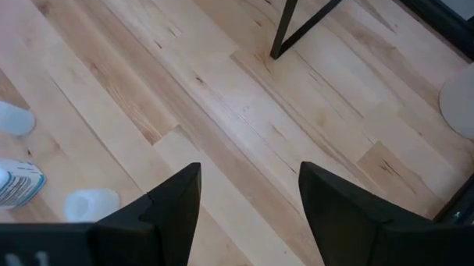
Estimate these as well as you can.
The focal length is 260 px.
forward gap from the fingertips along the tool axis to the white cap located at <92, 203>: 0.11 m
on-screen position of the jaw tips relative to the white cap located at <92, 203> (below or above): Above
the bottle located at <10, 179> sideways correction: Left 0.24 m
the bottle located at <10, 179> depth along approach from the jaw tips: 0.13 m
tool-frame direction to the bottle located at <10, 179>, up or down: Down
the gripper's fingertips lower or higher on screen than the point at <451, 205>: Higher
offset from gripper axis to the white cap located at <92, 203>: Left 0.14 m / down 0.10 m
